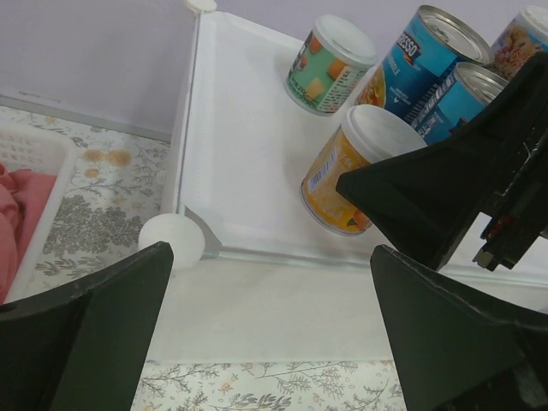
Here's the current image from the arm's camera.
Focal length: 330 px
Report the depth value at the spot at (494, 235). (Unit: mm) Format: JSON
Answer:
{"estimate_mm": 160}
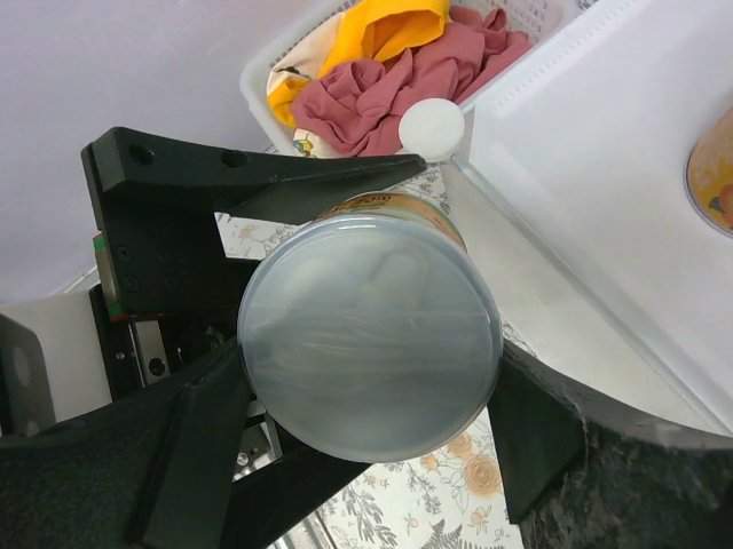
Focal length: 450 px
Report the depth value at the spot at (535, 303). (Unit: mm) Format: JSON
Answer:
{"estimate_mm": 309}
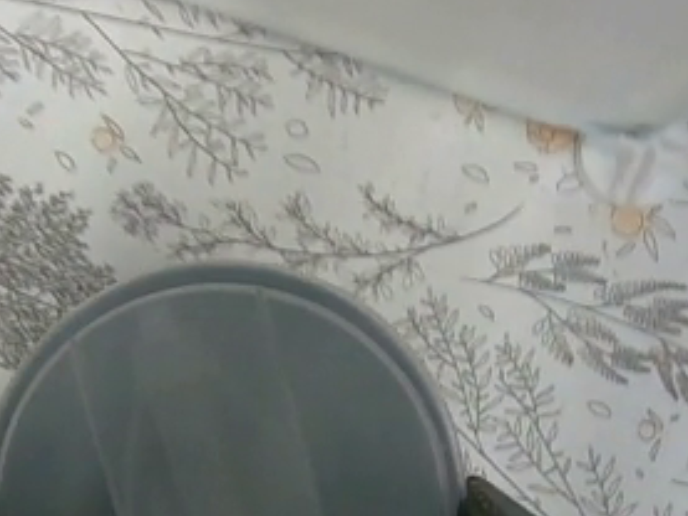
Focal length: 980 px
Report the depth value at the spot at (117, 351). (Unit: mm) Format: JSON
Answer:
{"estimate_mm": 129}
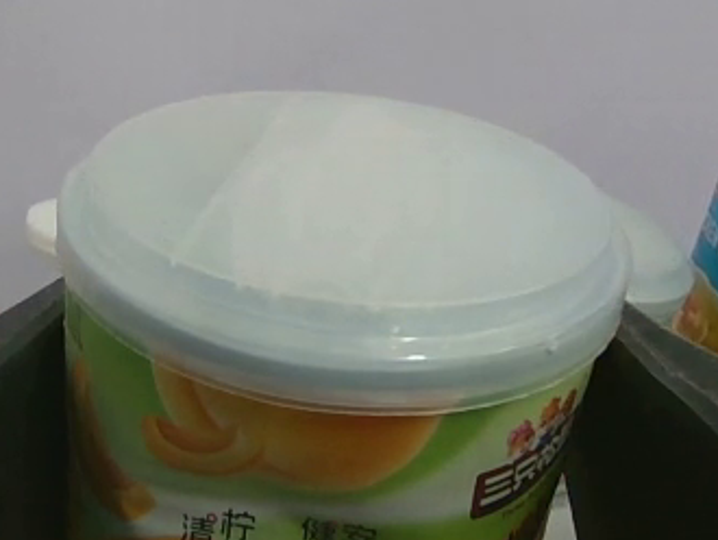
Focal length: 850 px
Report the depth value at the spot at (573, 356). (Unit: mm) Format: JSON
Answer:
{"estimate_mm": 97}
